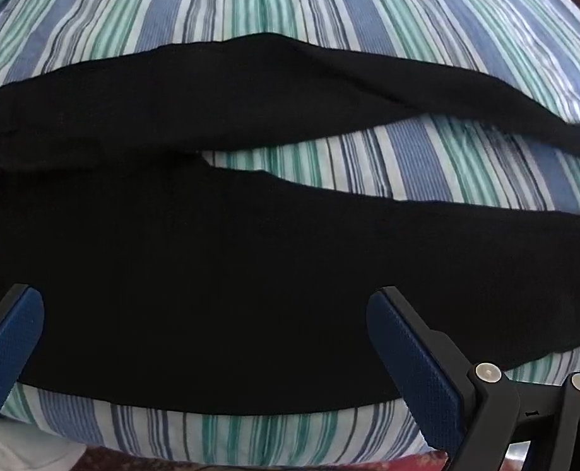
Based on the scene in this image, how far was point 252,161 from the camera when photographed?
0.39m

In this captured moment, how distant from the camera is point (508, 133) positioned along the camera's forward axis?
1.432ft

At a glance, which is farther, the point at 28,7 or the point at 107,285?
the point at 28,7

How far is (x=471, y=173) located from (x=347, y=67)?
0.20 m

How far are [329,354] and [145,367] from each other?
0.14 metres

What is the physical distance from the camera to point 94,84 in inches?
15.97

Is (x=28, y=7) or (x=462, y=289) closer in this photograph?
(x=462, y=289)

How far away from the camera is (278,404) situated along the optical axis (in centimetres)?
26.0

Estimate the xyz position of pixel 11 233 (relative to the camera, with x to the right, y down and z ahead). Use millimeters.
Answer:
(-262, 7, 302)

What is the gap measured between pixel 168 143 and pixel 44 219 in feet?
0.48

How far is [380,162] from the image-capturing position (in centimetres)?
39.8

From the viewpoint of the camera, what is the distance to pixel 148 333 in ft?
0.90

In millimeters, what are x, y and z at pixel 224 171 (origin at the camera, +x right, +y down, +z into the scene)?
(-63, -62, 368)

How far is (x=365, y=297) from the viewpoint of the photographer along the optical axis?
311 mm

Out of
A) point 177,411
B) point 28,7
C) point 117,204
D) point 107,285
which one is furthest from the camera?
point 28,7

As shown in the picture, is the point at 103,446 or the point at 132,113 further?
the point at 132,113

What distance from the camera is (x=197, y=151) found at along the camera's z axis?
0.38m

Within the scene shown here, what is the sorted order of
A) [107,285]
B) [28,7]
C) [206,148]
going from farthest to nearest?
1. [28,7]
2. [206,148]
3. [107,285]

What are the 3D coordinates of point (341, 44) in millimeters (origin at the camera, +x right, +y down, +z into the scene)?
(81, -258, 490)

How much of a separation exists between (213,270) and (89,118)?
235mm

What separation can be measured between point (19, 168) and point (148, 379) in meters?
0.27

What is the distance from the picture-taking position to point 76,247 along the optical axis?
305mm

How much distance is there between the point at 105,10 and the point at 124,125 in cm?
28.8
